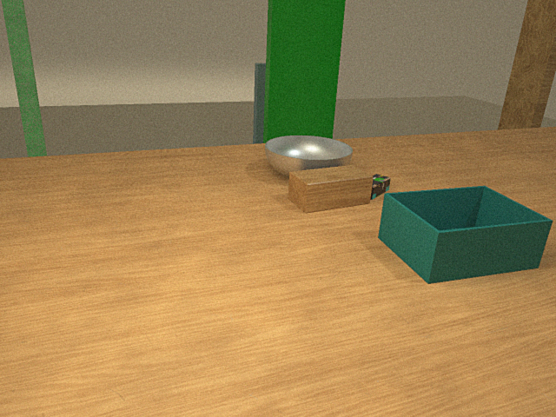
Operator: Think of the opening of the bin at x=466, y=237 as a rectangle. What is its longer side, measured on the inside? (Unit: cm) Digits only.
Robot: 14
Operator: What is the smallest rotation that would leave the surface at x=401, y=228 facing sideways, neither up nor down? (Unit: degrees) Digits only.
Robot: 0
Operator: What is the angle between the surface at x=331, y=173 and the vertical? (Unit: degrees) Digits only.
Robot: 90
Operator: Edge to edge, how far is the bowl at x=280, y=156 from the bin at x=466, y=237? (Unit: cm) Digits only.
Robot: 17
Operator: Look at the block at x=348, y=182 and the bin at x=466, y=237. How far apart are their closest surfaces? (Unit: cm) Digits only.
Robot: 10
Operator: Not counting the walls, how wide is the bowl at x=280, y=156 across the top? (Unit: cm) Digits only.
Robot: 14
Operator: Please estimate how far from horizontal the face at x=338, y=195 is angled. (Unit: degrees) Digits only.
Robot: 90
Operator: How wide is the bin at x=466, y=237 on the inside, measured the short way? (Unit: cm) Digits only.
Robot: 10
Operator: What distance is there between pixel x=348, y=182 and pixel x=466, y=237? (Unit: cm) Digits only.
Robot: 21
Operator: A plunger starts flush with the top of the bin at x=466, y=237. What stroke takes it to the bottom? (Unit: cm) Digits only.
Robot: 6
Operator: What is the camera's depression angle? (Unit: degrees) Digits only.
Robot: 23
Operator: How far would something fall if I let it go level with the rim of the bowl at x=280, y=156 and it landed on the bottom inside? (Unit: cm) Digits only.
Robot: 5
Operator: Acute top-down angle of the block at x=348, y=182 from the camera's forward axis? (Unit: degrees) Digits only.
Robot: 64
